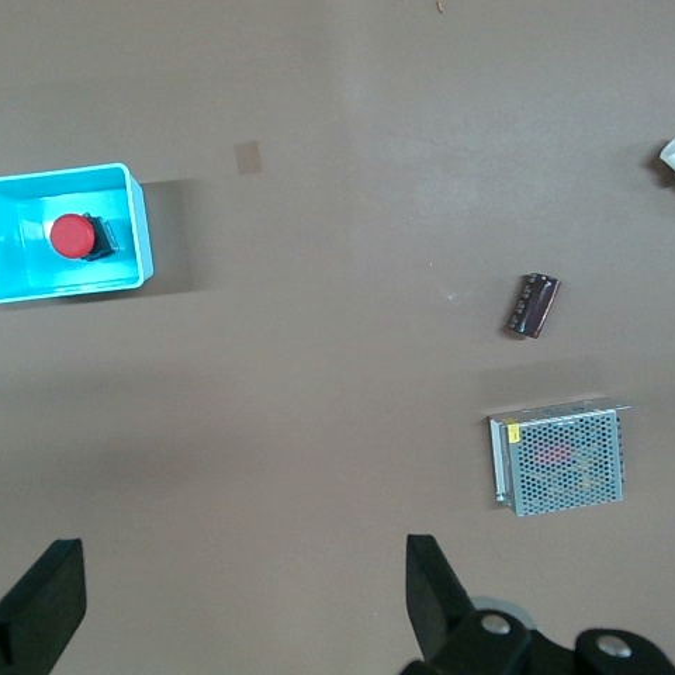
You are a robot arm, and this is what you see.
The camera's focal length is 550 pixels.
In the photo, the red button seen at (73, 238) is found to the left of the gripper.
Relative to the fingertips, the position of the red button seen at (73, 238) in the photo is higher.
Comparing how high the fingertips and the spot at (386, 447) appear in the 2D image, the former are lower.
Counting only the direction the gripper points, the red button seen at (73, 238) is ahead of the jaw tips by 0.315 m.
